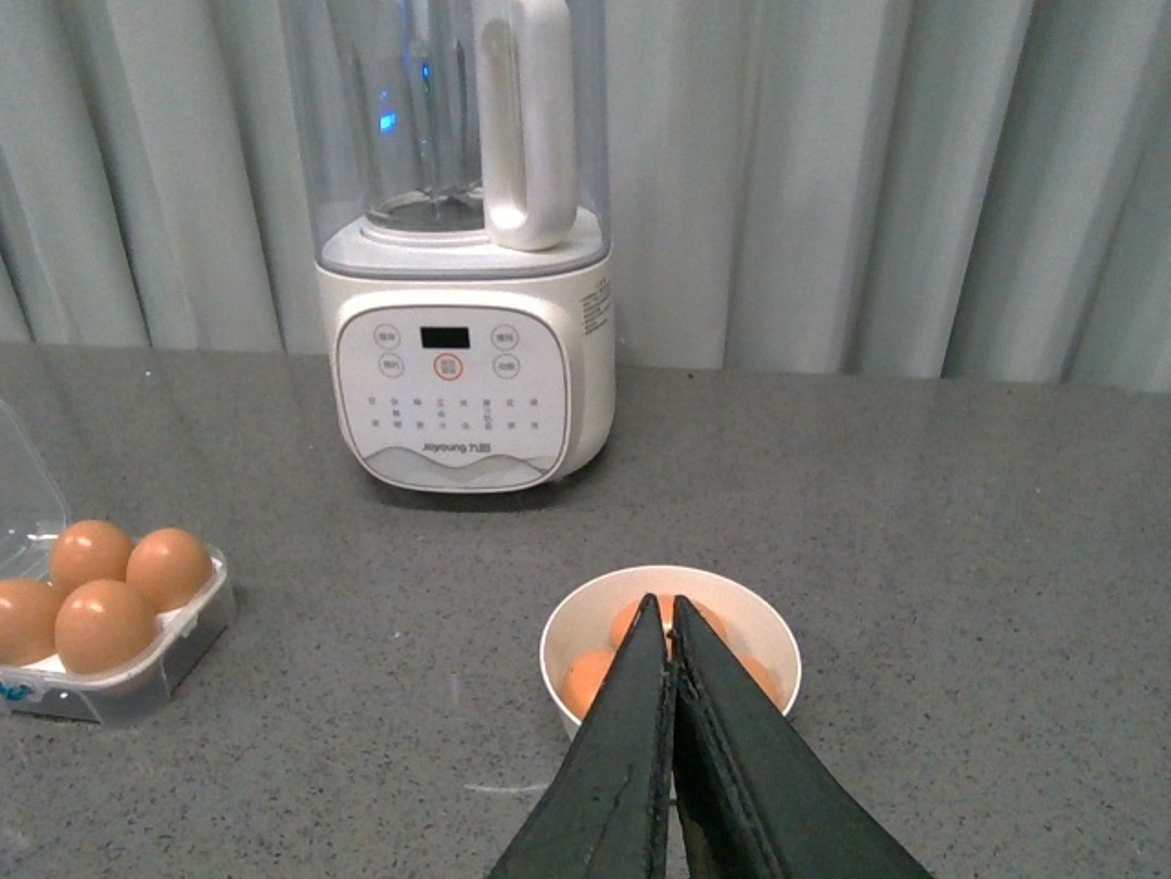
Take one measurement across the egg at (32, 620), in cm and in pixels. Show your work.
Actual size ≈ 4.1 cm
Opposite edges: (32, 579), (32, 661)
Size in pixels = 661 - 579 = 82 px
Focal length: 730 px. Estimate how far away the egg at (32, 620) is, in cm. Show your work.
Distance from the camera = focal length × actual size / size in pixels = 730 × 4.1 / 82 = 36.5 cm
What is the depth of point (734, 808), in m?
0.066
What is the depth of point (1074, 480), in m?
0.541
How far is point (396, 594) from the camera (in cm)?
43.7
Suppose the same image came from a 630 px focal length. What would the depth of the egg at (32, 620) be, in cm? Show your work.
Distance from the camera = focal length × actual size / size in pixels = 630 × 4.1 / 82 = 31.5 cm
